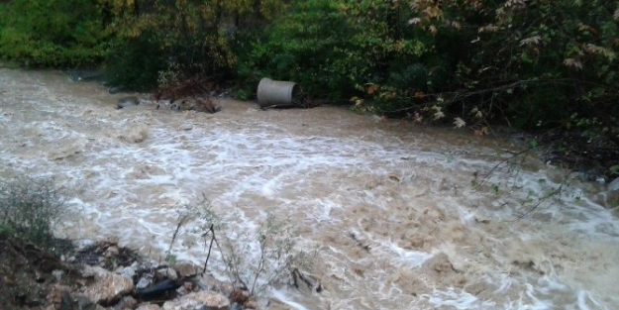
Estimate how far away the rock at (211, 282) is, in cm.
600.8
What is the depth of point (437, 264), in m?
6.660
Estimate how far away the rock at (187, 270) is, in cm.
615.2
